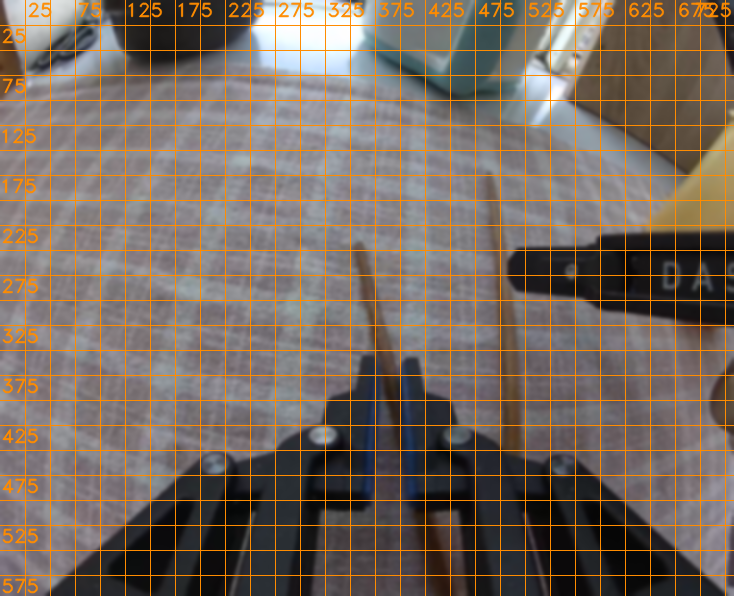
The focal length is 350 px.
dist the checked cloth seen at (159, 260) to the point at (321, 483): 120 millimeters.
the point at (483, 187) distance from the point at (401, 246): 75 millimeters.
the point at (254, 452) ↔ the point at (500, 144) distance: 238 millimeters.
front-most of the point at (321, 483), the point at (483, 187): The point at (321, 483).
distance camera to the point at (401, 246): 161 millimeters.
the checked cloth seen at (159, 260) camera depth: 135 millimeters.
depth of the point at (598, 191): 223 millimeters.
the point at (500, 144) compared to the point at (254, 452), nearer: The point at (254, 452).
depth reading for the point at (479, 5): 145 millimeters.
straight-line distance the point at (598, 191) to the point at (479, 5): 169 millimeters.
